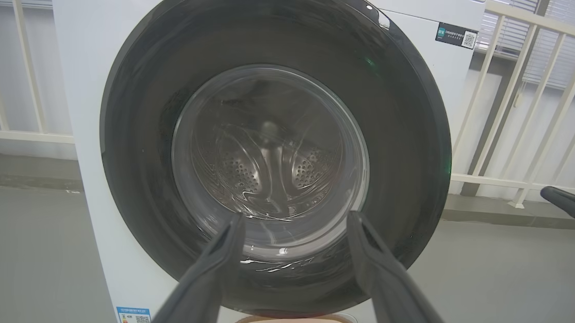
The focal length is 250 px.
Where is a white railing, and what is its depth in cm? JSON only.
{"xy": [530, 18], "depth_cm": 105.9}
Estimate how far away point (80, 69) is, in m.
0.322
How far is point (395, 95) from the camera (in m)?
0.299
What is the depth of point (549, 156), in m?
1.373
